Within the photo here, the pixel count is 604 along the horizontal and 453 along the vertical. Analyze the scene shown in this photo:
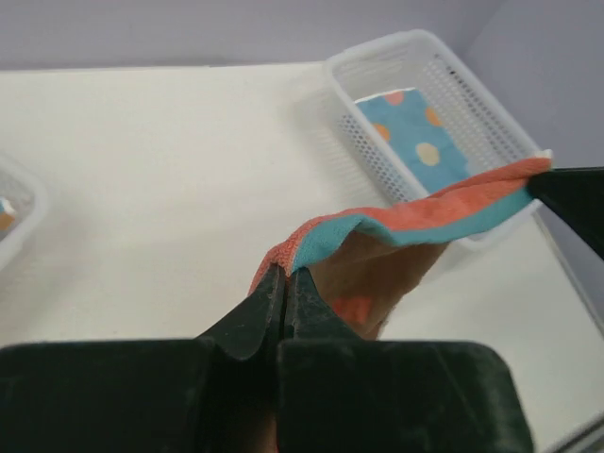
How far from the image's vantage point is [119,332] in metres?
0.41

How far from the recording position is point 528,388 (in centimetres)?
52.9

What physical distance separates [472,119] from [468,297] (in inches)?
11.94

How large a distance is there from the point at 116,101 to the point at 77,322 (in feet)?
1.02

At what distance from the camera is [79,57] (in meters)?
0.51

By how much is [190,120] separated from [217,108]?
5.0 centimetres

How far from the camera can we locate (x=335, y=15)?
23.42 inches

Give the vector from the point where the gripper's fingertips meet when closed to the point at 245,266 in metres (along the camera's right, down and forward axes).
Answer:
(-0.071, 0.029, 0.331)

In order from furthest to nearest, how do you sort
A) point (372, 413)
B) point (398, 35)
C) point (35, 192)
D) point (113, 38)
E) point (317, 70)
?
1. point (317, 70)
2. point (398, 35)
3. point (113, 38)
4. point (35, 192)
5. point (372, 413)

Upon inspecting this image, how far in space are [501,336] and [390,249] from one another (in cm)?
48.0

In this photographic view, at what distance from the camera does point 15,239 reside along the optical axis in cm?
32.5

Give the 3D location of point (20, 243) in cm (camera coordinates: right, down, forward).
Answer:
(-25.6, 1.0, 32.9)

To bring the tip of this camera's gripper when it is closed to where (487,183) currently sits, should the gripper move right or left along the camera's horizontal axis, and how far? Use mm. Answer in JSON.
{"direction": "right", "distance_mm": 118}

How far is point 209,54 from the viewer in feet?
1.91

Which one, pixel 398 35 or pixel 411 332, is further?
pixel 398 35

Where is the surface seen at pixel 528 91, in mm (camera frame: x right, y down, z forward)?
(425, -268, 696)

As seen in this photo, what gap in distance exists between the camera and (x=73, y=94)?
50.7cm

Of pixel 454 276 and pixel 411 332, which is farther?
pixel 454 276

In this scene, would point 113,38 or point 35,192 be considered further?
point 113,38

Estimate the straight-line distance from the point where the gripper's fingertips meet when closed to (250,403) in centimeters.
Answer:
9.4

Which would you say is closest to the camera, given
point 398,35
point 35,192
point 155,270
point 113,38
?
point 35,192

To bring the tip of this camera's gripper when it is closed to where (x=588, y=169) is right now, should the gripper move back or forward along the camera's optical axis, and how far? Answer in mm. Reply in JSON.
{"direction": "forward", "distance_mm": 55}

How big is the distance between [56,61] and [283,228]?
0.39 metres

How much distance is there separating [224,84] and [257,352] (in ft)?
1.96

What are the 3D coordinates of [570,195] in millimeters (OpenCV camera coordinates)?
(150, -20, 206)

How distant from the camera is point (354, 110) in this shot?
507mm

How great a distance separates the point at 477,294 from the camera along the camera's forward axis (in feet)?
1.87
